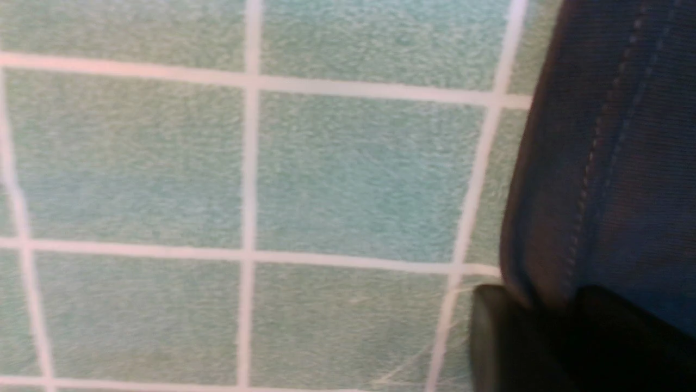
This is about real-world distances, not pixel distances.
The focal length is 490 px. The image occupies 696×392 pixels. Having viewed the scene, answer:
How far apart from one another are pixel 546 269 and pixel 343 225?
45 millimetres

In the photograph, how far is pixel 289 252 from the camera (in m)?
0.11

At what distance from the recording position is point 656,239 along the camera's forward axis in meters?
0.11

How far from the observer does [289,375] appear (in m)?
0.13

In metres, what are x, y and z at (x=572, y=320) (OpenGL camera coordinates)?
(0.048, -0.025, -0.106)

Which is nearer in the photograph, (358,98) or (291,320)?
(358,98)

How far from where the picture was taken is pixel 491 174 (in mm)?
105

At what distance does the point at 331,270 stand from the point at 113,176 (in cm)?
5.1

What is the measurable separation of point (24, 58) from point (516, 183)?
9.9 cm

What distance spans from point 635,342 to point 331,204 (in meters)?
0.07

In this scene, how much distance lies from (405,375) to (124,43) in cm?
10.0

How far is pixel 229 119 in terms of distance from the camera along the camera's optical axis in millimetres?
98

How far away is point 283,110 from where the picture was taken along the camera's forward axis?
98 mm

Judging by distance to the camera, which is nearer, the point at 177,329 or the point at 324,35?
the point at 324,35

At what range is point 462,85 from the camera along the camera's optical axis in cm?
9.7

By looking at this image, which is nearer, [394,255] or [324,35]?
[324,35]

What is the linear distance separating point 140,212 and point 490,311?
78 millimetres

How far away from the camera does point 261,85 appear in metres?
0.10

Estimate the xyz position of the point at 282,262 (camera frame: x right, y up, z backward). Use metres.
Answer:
(-0.015, -0.014, -0.113)

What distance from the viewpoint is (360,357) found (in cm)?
12.5

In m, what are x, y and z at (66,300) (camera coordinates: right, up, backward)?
(-0.066, -0.023, -0.115)
